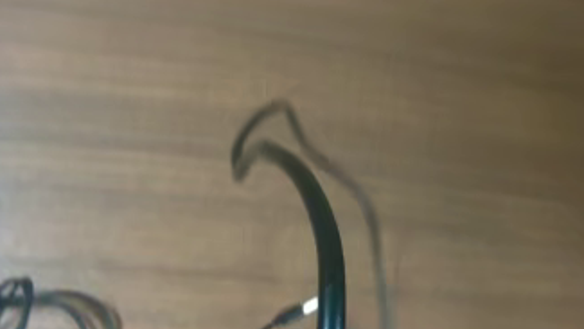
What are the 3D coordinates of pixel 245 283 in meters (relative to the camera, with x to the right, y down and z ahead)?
(-0.035, 0.091, 0.453)

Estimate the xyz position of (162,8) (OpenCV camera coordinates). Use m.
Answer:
(-0.121, -0.149, 0.555)

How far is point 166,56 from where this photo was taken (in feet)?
1.747

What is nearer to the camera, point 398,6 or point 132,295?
point 132,295

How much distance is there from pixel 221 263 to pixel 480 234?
0.217 meters

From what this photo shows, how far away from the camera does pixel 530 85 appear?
0.560 metres

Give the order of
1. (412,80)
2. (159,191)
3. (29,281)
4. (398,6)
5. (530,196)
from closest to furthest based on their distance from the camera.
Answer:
(29,281) → (159,191) → (530,196) → (412,80) → (398,6)

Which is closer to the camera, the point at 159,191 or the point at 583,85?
the point at 159,191

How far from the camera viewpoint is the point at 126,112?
505mm

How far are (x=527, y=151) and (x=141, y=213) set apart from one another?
345 millimetres

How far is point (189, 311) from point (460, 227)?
0.757 ft

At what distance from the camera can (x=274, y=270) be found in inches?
18.08

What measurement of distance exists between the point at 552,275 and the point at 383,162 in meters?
0.170

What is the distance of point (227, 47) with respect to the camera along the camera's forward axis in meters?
0.543

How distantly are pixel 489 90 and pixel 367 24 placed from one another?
136 mm

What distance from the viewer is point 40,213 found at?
46.1 cm

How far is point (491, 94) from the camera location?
0.551 meters

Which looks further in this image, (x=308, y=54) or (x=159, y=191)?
(x=308, y=54)

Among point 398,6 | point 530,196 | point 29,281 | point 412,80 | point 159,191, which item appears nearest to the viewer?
point 29,281

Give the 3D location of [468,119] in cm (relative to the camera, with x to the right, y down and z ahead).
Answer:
(16.5, -4.2, 53.6)

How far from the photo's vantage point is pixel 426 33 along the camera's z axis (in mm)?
574

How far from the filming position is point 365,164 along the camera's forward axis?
505mm

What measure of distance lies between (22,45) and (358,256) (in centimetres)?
34.5
